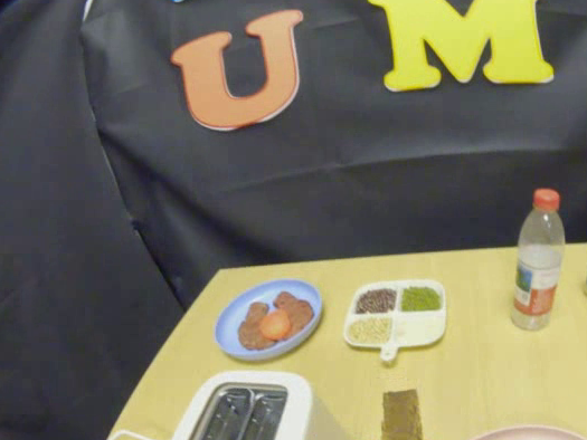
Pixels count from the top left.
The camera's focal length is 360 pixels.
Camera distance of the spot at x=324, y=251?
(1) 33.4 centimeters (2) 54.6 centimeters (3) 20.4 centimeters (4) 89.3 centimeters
4
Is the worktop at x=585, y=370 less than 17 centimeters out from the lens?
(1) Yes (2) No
2
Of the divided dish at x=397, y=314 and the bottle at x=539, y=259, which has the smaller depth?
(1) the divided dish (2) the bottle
2
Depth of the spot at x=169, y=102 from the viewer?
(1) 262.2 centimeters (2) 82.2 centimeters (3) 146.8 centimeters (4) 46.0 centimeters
2
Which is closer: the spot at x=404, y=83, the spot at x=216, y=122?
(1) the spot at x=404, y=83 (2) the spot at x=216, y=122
1
